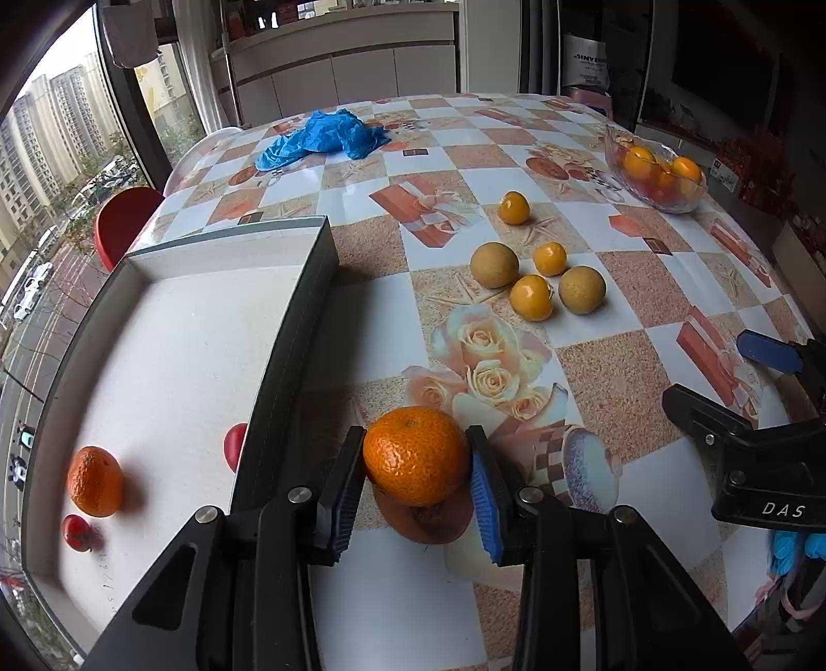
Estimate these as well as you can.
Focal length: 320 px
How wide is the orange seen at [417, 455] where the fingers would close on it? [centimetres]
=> 3.3 cm
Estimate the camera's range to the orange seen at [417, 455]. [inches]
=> 3.7 in
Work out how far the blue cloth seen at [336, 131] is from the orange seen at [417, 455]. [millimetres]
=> 327 mm
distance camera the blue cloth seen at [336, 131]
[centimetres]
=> 26.8 cm
